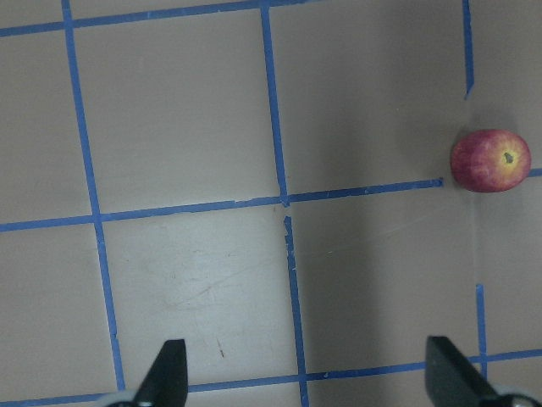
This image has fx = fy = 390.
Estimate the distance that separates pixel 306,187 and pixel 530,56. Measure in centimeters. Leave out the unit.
31.6
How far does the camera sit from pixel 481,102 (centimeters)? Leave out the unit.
48.3
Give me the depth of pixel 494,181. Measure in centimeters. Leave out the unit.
43.1
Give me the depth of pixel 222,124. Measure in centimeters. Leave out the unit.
48.4
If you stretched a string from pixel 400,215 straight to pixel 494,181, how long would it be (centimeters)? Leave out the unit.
11.3
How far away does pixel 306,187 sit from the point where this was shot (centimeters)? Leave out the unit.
49.2
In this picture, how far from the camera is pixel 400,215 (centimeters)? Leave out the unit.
49.6
